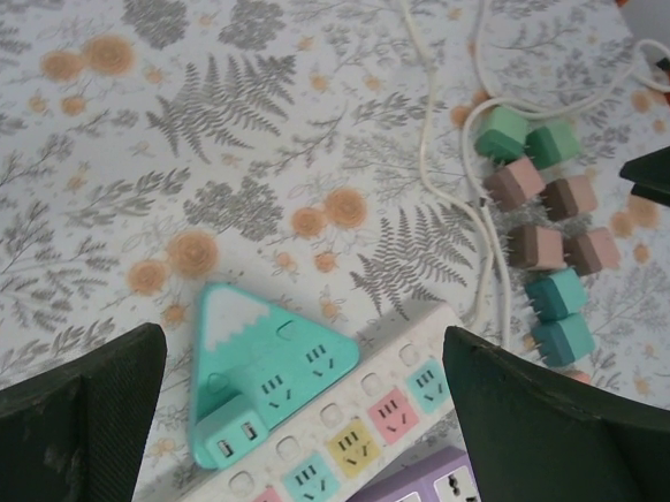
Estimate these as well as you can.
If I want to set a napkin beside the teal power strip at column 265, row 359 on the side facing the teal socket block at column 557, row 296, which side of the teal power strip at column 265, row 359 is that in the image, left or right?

right

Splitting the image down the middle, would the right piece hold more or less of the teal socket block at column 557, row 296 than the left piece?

more

